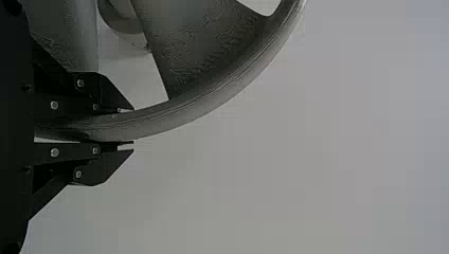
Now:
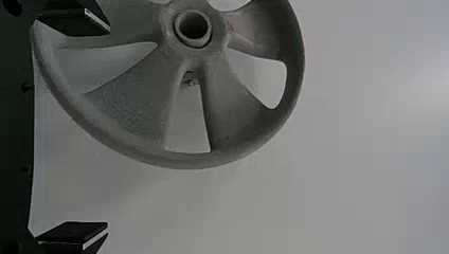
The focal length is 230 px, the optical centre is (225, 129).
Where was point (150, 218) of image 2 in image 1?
[101, 197]
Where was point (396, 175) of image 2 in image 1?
[408, 167]
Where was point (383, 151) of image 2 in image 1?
[394, 138]
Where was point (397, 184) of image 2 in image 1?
[407, 179]
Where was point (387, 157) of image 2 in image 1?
[398, 144]
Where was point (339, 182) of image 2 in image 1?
[328, 172]
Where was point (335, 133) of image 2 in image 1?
[330, 113]
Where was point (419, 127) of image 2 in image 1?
out of view
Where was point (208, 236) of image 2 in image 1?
[163, 221]
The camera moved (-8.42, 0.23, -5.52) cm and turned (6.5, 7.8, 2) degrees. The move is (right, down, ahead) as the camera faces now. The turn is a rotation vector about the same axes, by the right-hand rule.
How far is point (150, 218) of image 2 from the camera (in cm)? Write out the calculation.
In image 1: (101, 197)
Lens distortion: small
Corrected for the turn = (101, 197) rotated by (-6.5, -7.8, -2) degrees = (53, 240)
Parallax in x = 53 - 150 = -97 px
Pixels from centre = 53 - 225 = -172 px
Depth = (focal length * move right - pixels from centre * move ahead) / parallax = (230 * (-8.42) - (-172) * (-5.52)) / (-97) = (-1936.6 - 949.44) / (-97) = -2886.04 / (-97) = 29.8 cm
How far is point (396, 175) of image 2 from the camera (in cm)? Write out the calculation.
In image 1: (408, 167)
Lens distortion: small
Corrected for the turn = (408, 167) rotated by (-6.5, -7.8, -2) degrees = (366, 184)
Parallax in x = 366 - 396 = -30 px
Pixels from centre = 366 - 225 = 141 px
Depth = (focal length * move right - pixels from centre * move ahead) / parallax = (230 * (-8.42) - 141 * (-5.52)) / (-30) = (-1936.6 - (-778.32)) / (-30) = -1158.28 / (-30) = 38.6 cm
